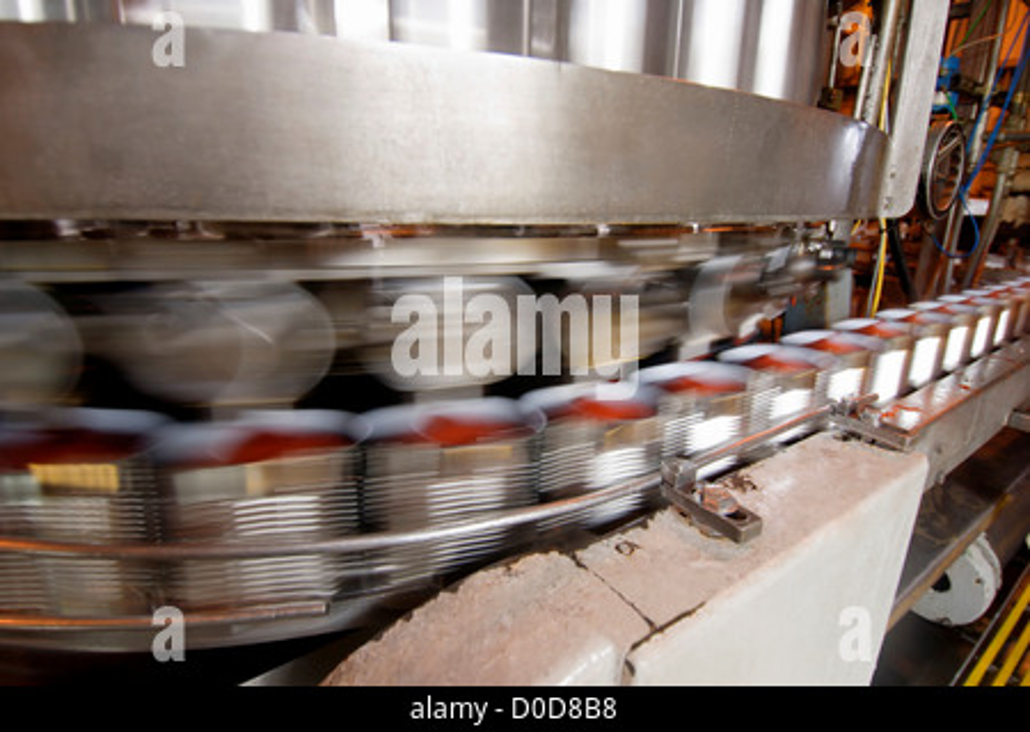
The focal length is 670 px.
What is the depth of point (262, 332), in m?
0.345
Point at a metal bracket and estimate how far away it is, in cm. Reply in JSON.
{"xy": [708, 504], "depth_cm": 34.7}
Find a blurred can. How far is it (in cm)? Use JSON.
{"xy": [262, 504], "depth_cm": 31.1}
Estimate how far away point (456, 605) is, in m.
0.293
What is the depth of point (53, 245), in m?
0.311
